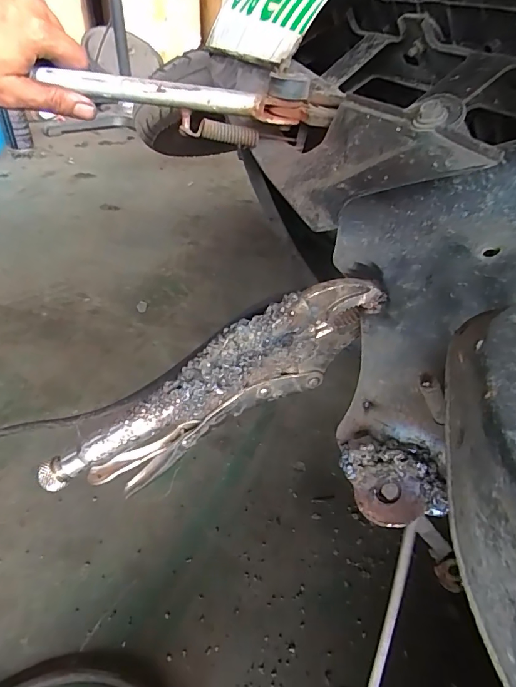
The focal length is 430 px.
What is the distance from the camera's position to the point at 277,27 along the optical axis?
0.41 m

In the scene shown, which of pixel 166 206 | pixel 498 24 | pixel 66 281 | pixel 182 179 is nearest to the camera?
pixel 498 24

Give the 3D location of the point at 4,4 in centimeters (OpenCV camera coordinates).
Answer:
(-17.0, -22.8, 28.8)

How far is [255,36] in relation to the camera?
0.45 meters

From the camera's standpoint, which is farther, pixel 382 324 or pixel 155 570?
pixel 155 570

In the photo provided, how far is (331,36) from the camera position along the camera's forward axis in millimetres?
484

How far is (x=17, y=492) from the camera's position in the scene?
46.1 centimetres

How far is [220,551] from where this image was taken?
0.42 metres

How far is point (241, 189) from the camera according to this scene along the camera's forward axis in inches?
44.06

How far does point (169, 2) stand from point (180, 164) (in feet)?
4.08

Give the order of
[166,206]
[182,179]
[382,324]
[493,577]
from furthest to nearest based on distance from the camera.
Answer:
[182,179]
[166,206]
[382,324]
[493,577]

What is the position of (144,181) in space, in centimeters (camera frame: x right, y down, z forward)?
(-30.7, -44.0, 116.6)

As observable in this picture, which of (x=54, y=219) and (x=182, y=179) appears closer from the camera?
(x=54, y=219)

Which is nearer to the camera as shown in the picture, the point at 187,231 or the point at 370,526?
the point at 370,526

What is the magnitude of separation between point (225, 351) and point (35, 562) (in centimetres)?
33.5

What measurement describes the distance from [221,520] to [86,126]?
1.46 m

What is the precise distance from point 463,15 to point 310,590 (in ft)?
1.58

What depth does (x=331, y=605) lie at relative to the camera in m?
0.39

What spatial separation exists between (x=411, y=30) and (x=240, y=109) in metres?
0.15

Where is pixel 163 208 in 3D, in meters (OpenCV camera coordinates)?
(-0.222, -0.318, 1.009)

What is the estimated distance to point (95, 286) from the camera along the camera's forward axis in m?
0.76

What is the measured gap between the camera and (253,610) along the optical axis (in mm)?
386

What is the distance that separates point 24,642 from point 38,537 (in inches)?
3.55
